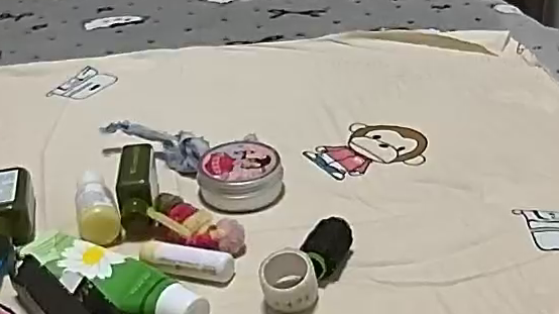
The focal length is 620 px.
To slide the green tube toward the centre of the photo, which side of it should you push on, left or right? left
Which half of the photo could be discarded by mistake without losing the green tube, left or right? right
After rotating the image 180 degrees, would the tape roll be shown higher than the small yellow bottle at [98, 207]? yes
Camera's view: is leftward or rightward the way to push the tape roll so it ends up touching the small yellow bottle at [98, 207]? leftward
To shift a digital zoom from framing the tape roll to framing the small yellow bottle at [98, 207], which horizontal direction must the view pan in the image, left or right? left
